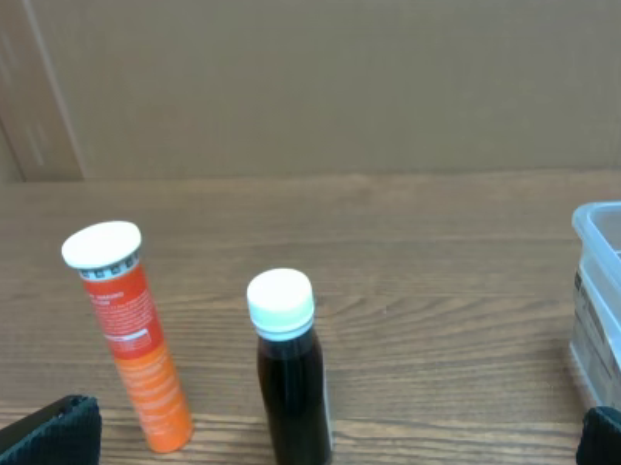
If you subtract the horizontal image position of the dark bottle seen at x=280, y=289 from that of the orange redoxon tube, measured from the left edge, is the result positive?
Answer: no
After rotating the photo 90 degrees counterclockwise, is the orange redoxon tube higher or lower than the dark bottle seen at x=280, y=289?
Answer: lower
